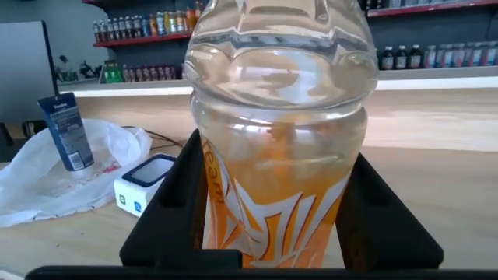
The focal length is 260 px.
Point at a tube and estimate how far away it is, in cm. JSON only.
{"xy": [59, 106], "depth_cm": 54.0}
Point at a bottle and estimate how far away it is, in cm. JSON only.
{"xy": [400, 59], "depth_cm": 172.5}
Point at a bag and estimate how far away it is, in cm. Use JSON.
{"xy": [43, 194], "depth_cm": 52.4}
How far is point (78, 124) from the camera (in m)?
0.574
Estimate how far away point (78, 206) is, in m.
0.444
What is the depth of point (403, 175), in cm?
49.6
